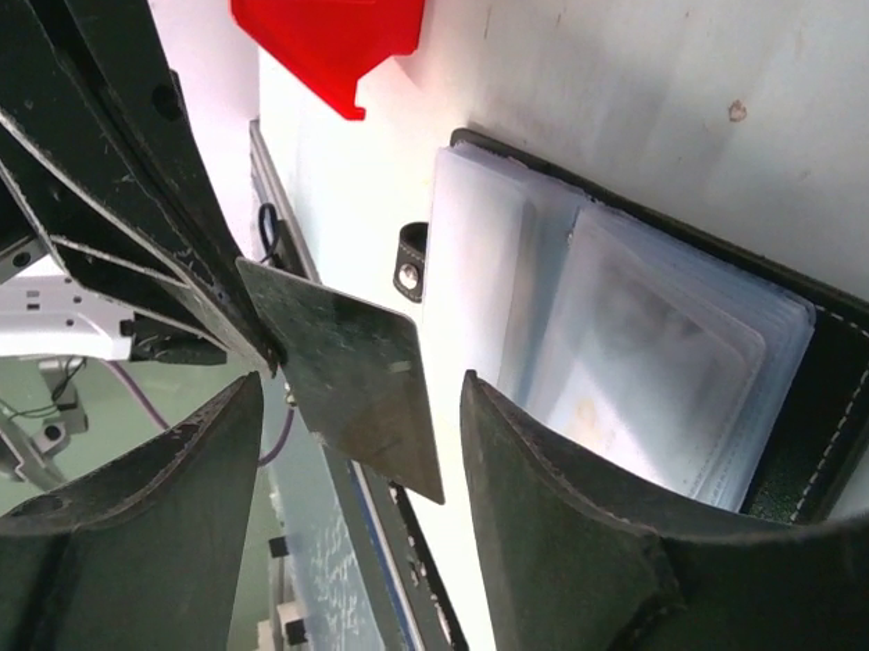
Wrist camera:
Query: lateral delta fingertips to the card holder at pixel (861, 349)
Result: 3.1 in to the right.
